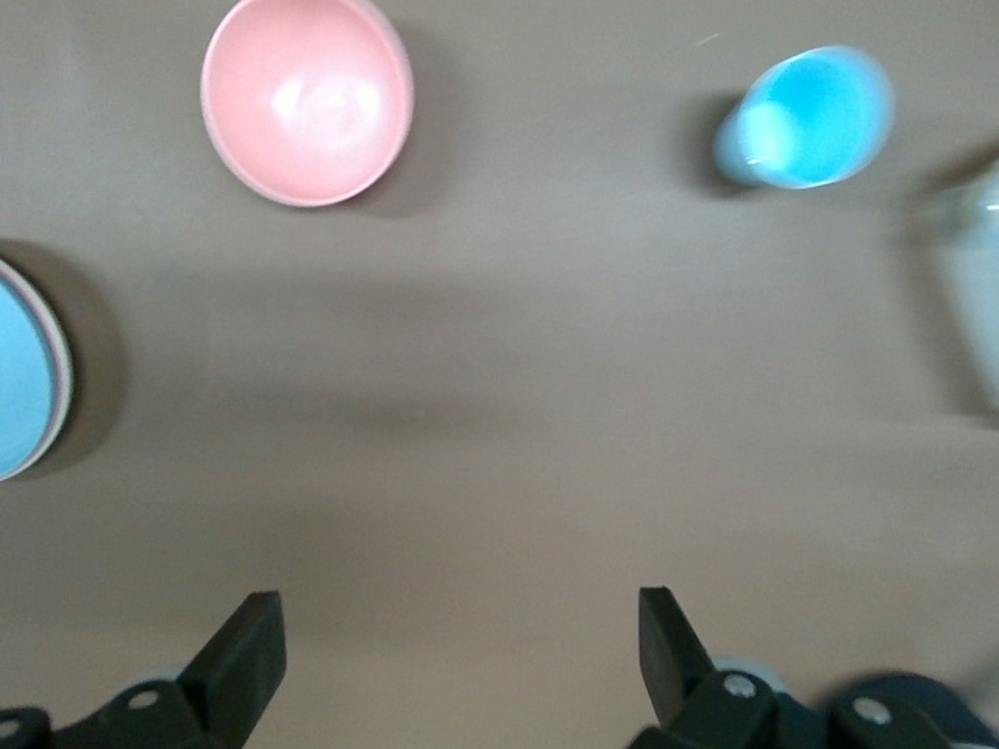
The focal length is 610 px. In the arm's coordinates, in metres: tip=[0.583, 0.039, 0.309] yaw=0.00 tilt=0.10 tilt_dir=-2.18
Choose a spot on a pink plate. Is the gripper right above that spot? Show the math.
Pink plate: at (306, 78)
Going straight down, the gripper lands at: (509, 372)
Offset right in the image ~ -0.136 m
Offset up in the image ~ 0.213 m
Image right, in the arm's axes = (cos(yaw), sin(yaw)) = (cos(0.00), sin(0.00)) = (1.000, 0.000)
Image up, in the arm's axes = (-sin(yaw), cos(yaw)) = (0.000, 1.000)
Move = offset right * image right + offset up * image up = -0.136 * (1.000, 0.000) + 0.213 * (0.000, 1.000) = (-0.136, 0.213) m
Target = tip + move = (0.583, 0.039) + (-0.136, 0.213) = (0.447, 0.252) m
Distance to move = sqrt((-0.136)**2 + 0.213**2) = 0.253 m
Lined up (within 0.02 m)? 0.253 >= 0.02, so no
